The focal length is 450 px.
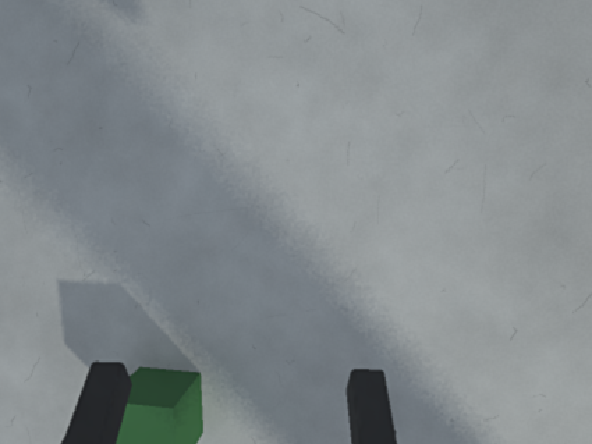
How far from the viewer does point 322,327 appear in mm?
224

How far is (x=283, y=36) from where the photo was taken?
0.676 feet

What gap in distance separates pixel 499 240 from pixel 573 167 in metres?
0.041

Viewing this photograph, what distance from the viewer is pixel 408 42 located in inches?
7.82

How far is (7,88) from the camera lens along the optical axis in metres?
0.231

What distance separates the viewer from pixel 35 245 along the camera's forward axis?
24.2 centimetres

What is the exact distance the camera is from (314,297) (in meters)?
0.222

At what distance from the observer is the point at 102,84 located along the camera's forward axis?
22.2 cm

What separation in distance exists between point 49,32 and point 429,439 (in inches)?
11.00

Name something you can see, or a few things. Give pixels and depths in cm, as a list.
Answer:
- block (160, 422): 20.5 cm

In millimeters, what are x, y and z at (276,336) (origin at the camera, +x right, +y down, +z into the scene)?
(-10, 59, 228)

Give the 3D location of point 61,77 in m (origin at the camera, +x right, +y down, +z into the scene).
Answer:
(-0.119, -0.074, 0.225)

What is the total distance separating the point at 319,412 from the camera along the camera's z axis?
23.1cm
